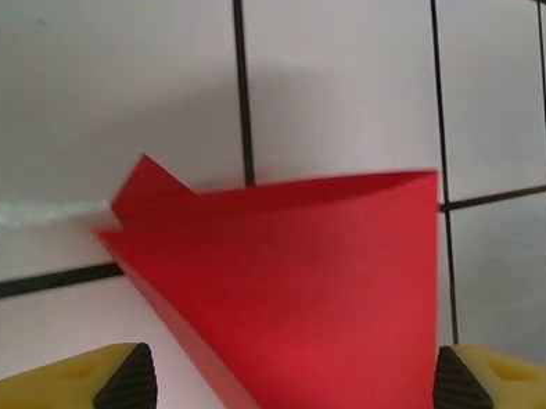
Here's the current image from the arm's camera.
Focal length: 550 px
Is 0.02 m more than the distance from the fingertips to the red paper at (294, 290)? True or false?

false

